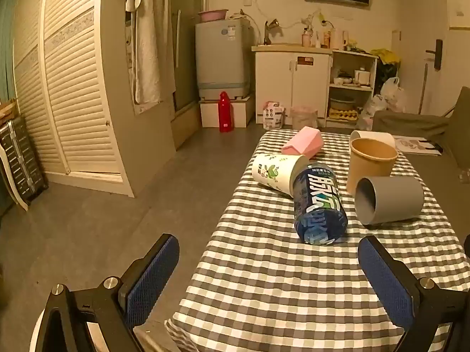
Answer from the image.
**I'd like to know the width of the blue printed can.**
Approximately 0.058 metres.

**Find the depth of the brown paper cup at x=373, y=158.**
Maybe 0.302 metres.

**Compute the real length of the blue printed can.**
It comes to about 0.110 metres.

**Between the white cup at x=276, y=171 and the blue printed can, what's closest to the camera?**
The blue printed can is nearer the lens.

